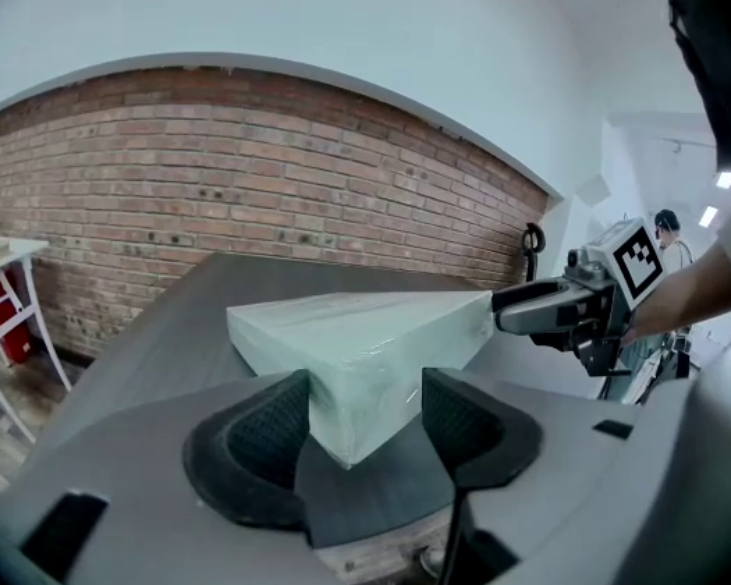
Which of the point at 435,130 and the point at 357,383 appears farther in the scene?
the point at 435,130

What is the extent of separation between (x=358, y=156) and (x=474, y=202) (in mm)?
642

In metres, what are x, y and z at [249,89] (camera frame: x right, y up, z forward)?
(-0.417, 0.695, 0.482)

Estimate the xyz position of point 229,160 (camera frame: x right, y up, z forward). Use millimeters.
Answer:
(-487, 449, 577)

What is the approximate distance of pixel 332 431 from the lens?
0.319ft

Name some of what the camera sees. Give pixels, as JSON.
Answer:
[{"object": "pale green flat box", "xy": [369, 330]}]

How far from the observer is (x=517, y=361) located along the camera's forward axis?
42.9 cm

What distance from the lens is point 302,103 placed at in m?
0.560

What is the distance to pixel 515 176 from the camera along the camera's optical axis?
95.7 cm

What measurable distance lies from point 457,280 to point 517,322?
0.922m

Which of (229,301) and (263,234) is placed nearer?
(229,301)

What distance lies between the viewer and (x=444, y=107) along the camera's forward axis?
581mm

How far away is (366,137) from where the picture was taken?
0.679 m

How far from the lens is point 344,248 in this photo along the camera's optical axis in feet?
2.778

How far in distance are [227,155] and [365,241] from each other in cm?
62.7

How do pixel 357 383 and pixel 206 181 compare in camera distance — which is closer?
pixel 357 383

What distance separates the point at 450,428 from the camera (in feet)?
0.240

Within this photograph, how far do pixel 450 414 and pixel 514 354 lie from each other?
0.517 m
